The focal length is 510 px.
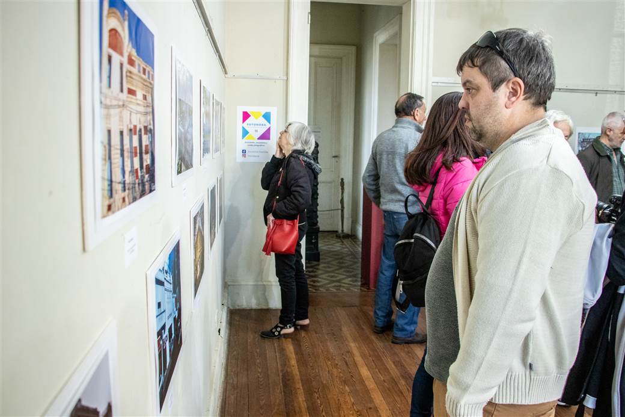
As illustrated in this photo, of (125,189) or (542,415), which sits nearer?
(125,189)

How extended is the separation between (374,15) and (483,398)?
6723 mm

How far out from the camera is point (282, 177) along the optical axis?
3.78m

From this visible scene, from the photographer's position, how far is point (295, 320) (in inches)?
168

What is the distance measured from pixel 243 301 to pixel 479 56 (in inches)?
151

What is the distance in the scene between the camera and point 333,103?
8.20 metres

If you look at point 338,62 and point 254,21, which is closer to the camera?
point 254,21

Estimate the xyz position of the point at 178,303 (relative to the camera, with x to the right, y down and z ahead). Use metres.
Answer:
(-0.38, 0.27, 1.44)

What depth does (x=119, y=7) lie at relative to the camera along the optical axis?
726mm

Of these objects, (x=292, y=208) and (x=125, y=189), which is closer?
(x=125, y=189)

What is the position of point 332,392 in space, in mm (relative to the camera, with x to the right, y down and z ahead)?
(126, 1152, 3178)

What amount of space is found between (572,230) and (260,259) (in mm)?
3748

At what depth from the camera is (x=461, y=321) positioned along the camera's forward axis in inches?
52.2

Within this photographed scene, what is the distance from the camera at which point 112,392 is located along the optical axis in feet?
2.44

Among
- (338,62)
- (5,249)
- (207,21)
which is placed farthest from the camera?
(338,62)

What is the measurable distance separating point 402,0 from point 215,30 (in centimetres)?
266

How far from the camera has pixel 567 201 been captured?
1130mm

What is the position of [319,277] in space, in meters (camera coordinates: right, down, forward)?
(0.08, 0.80, 5.90)

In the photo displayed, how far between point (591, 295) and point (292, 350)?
226 centimetres

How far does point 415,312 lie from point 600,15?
350 cm

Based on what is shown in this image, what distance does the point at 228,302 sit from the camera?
476cm

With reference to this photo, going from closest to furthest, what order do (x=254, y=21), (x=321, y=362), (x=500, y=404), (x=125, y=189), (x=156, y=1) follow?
(x=125, y=189) → (x=156, y=1) → (x=500, y=404) → (x=321, y=362) → (x=254, y=21)

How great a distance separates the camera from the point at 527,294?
114 cm
